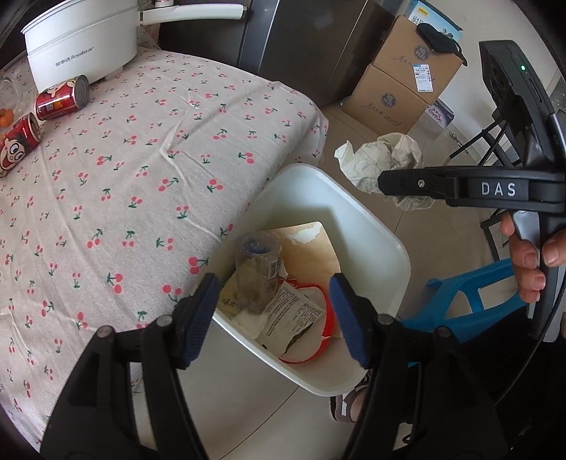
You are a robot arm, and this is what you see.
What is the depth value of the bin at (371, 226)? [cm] 27.7 centimeters
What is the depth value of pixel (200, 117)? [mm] 203 millimeters
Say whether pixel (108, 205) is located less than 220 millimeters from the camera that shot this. Yes
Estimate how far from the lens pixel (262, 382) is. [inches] 14.1 inches
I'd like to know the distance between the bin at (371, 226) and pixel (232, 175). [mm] 200 millimeters
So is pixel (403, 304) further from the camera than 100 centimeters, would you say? No
